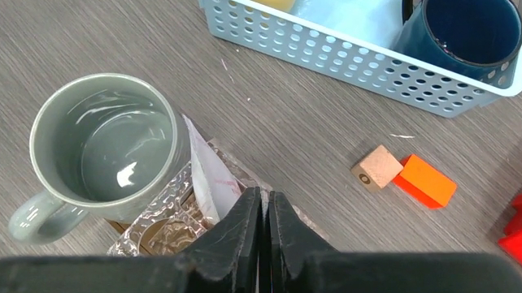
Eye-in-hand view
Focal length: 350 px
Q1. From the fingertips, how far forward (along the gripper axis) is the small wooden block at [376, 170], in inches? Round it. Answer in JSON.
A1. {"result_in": 4}

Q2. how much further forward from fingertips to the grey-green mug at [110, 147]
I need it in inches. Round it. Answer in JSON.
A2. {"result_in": 5}

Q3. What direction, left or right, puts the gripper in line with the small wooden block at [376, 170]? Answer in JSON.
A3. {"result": "right"}

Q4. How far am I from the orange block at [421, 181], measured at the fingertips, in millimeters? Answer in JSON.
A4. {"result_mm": 222}

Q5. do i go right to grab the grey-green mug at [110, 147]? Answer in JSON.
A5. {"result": false}

